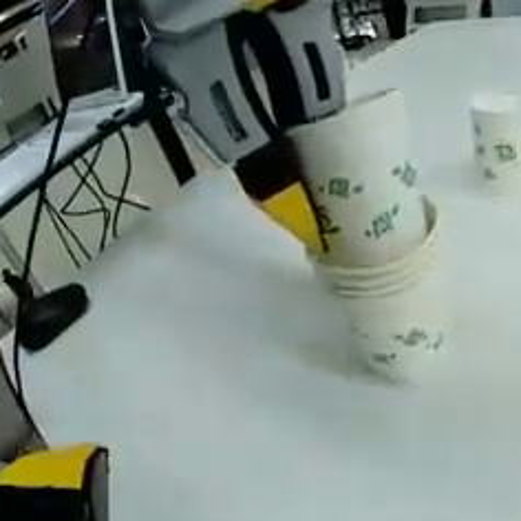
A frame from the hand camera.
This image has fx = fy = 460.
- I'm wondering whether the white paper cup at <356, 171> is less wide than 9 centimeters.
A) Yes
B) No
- A
